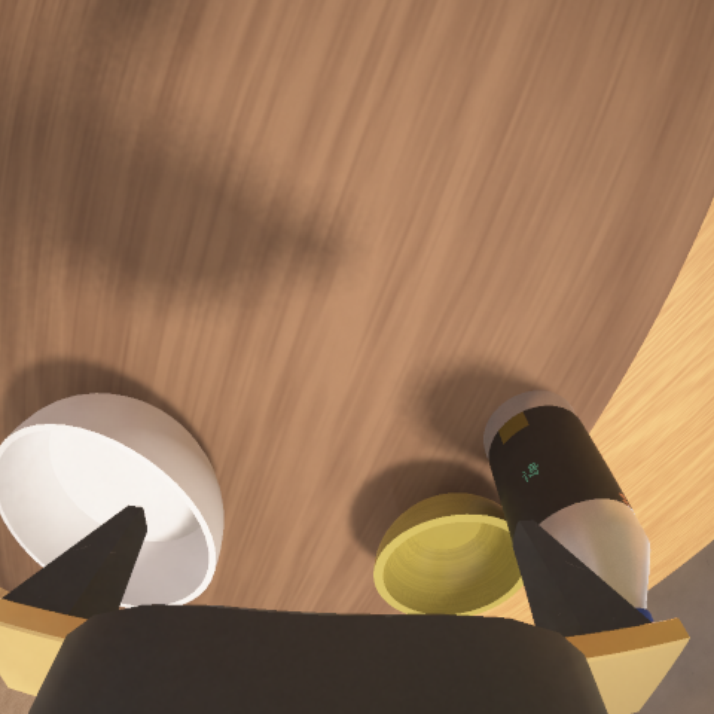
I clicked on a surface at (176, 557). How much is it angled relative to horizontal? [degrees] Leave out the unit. 71
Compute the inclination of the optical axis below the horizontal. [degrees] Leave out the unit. 64
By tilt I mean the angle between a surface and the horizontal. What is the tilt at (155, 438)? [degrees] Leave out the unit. 85
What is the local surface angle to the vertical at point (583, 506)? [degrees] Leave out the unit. 0
